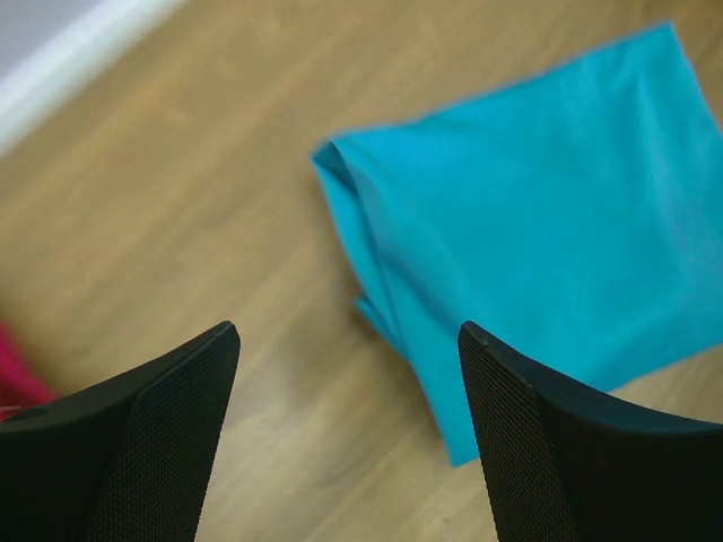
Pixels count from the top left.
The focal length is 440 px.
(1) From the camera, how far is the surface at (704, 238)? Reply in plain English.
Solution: Looks like 26.3 cm.
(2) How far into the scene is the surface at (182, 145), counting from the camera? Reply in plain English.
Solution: Approximately 29.6 cm.
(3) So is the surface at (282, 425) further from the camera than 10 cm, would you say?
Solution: yes
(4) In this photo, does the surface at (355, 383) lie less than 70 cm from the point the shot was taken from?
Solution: yes
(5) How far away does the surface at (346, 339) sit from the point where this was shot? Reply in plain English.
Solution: I'd estimate 27.9 cm.
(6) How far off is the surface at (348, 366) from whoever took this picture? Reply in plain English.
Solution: 27.7 cm from the camera.
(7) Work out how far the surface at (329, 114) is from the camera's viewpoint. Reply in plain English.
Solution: Depth: 30.0 cm.
